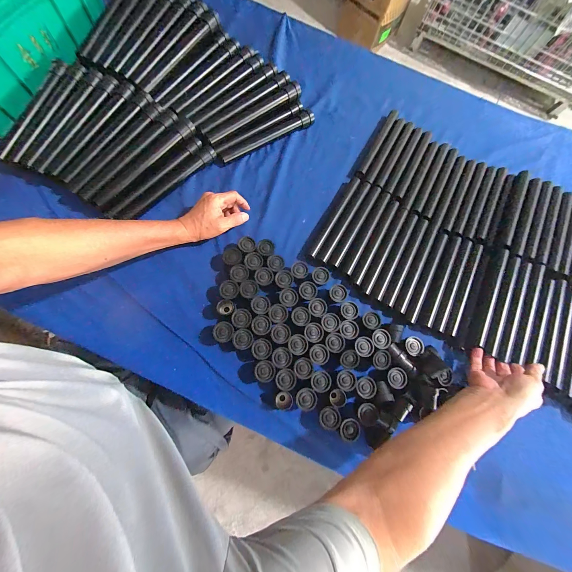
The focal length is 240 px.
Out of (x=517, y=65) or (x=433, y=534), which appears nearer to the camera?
(x=433, y=534)

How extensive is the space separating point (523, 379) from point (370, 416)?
22.4 centimetres

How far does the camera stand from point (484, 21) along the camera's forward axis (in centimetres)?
136.0

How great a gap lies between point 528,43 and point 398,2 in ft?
2.463

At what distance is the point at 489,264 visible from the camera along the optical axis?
495 millimetres

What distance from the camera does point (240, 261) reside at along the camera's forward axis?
0.455m

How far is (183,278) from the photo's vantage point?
471 mm

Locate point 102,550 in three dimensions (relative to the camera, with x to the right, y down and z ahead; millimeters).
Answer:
(-116, 166, 151)

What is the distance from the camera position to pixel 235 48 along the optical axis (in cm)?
55.0

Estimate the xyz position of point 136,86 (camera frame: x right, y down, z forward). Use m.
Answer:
(-0.311, -0.415, 0.500)

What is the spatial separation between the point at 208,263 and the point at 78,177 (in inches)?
11.30

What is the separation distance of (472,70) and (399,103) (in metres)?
1.589

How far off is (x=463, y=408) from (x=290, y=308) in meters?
0.291

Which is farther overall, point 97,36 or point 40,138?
point 97,36

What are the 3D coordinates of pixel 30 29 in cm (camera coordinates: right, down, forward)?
(-49.0, -49.2, 46.1)

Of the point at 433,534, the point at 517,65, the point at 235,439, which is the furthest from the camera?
the point at 517,65

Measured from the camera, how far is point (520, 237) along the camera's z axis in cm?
50.1

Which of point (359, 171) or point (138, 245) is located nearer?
point (138, 245)

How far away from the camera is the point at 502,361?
16.95 inches

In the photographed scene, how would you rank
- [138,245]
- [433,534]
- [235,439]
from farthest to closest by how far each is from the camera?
[235,439] → [138,245] → [433,534]

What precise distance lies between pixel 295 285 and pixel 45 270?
36.0 cm

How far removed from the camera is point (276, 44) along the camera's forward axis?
2.157ft

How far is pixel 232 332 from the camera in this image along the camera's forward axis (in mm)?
421
